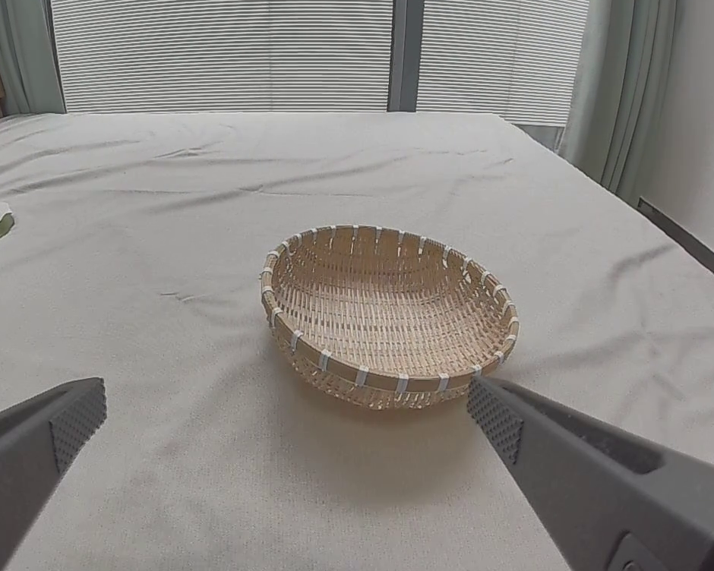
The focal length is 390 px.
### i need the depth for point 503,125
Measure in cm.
127.2

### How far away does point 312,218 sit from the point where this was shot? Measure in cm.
67.3

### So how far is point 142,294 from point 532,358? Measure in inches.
19.4

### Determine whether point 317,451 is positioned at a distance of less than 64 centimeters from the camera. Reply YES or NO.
YES

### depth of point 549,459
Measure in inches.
3.1

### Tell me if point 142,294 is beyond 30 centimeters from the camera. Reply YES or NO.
YES

